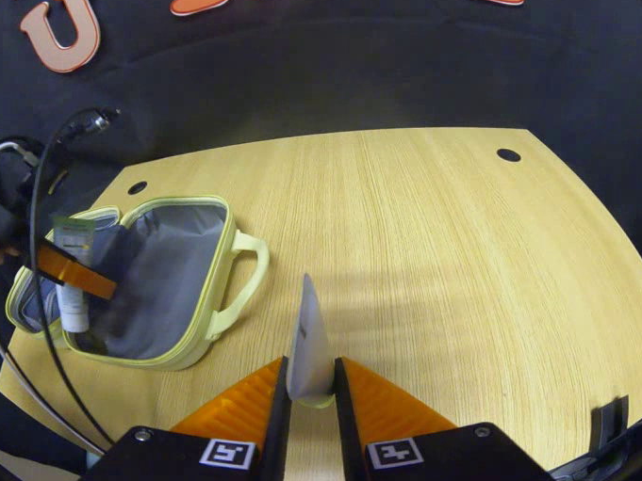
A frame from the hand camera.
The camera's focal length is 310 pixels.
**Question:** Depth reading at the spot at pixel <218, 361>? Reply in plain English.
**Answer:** 32.5 centimetres, roughly.

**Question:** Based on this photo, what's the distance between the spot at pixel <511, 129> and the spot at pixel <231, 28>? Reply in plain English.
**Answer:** It comes to 70.1 centimetres.

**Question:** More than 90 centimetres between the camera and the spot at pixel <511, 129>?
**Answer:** No.

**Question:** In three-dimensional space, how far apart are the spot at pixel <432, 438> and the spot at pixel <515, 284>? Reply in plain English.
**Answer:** Straight line: 35.9 centimetres.

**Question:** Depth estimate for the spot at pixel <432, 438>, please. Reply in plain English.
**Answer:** Close to 6.6 centimetres.

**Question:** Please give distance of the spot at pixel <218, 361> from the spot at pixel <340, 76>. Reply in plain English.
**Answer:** 60.0 centimetres

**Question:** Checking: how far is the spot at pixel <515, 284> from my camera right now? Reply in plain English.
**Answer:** Depth: 34.4 centimetres.

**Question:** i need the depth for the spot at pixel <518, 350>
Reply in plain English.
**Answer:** Estimated at 27.9 centimetres.

